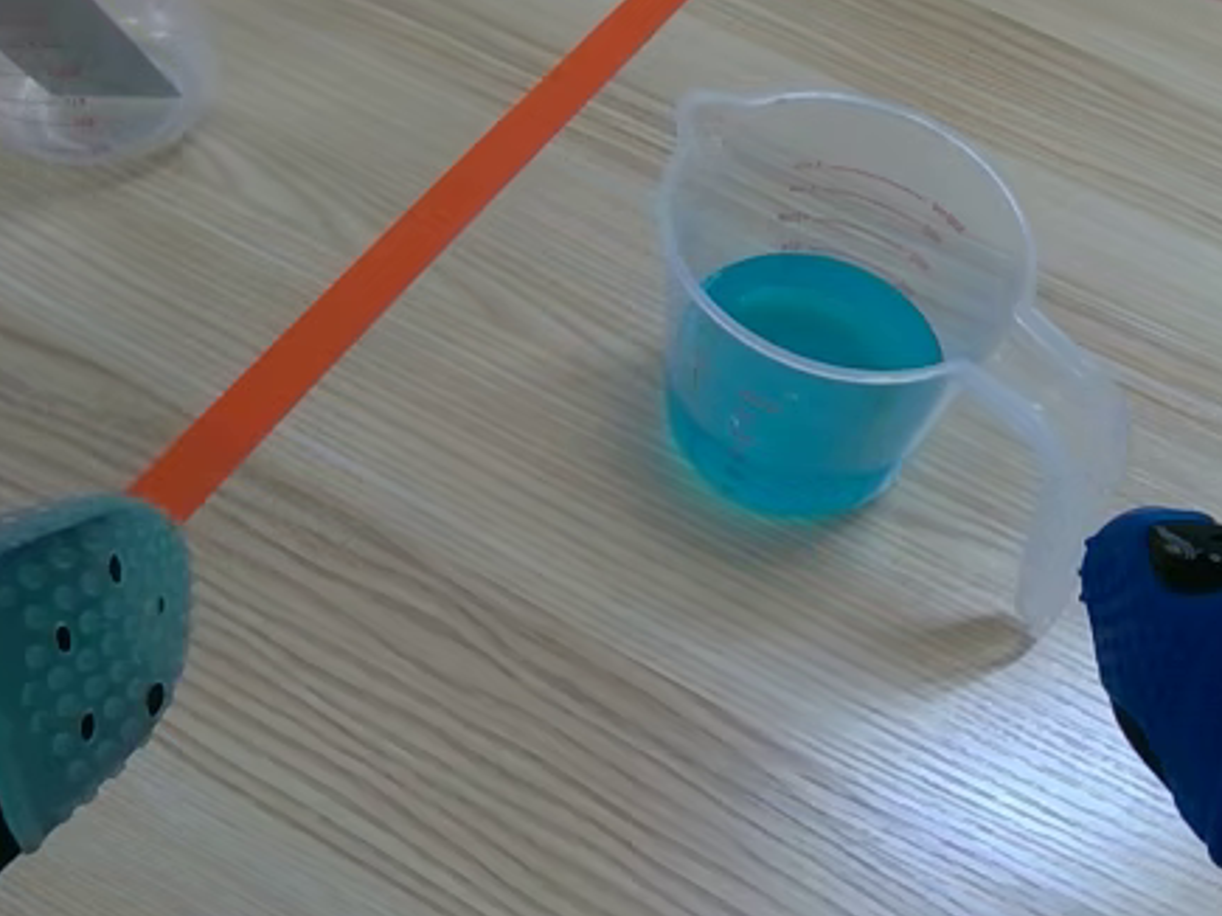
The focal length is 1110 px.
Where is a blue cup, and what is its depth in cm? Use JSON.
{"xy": [849, 304], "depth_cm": 33.1}
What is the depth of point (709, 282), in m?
0.309
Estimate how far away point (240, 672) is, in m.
0.282
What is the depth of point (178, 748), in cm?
27.1
